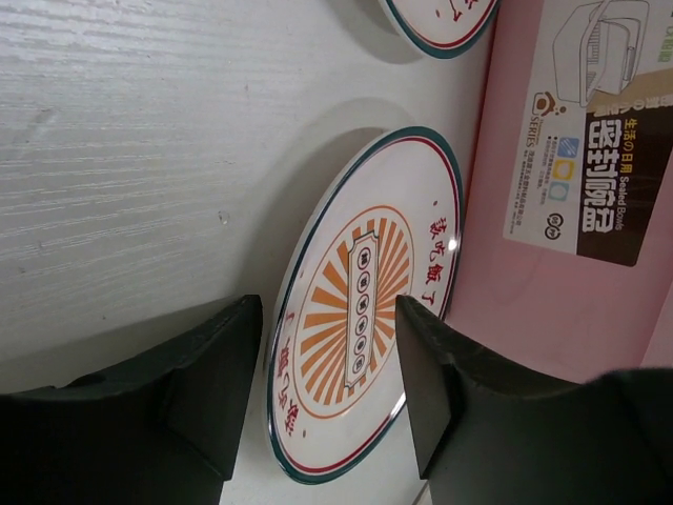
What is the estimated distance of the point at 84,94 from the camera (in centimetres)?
8.9

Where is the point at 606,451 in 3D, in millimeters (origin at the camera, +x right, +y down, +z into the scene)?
(24, 18, 37)

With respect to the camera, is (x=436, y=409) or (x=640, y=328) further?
(x=640, y=328)

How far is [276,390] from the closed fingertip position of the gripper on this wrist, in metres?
0.039

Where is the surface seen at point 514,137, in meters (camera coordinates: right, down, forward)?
(0.114, -0.079, 0.267)

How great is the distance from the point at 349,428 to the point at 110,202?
0.590 feet

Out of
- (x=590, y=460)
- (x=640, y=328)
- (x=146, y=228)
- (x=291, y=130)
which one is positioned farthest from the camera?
(x=640, y=328)

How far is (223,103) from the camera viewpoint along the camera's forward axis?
0.118 metres

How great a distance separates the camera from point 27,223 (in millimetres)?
86

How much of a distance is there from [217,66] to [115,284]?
6.5 cm

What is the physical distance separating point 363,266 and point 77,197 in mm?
130

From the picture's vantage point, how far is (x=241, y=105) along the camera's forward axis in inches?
4.85

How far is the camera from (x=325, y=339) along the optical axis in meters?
0.190

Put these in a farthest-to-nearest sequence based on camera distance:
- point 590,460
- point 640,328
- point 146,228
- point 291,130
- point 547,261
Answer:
point 547,261
point 640,328
point 291,130
point 146,228
point 590,460

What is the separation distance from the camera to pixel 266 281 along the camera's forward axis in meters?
0.152

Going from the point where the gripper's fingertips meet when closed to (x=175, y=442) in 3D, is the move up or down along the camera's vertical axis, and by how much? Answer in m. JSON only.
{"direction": "down", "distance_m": 0.019}

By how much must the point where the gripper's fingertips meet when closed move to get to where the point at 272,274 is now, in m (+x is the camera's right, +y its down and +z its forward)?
(-0.019, -0.010, 0.004)

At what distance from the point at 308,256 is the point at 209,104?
61mm

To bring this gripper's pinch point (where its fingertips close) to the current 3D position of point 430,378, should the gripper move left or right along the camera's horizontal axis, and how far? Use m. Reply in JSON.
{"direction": "right", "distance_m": 0.026}

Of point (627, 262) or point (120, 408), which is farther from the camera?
point (627, 262)

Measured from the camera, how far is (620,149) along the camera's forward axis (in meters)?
0.230

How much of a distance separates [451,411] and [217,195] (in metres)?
0.089

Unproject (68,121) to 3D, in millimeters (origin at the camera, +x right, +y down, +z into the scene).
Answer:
(-58, -29, 88)

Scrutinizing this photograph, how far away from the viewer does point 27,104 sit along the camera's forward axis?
81mm

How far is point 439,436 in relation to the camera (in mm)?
85

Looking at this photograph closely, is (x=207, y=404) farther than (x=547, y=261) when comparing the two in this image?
No

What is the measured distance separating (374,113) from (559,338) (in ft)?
0.671
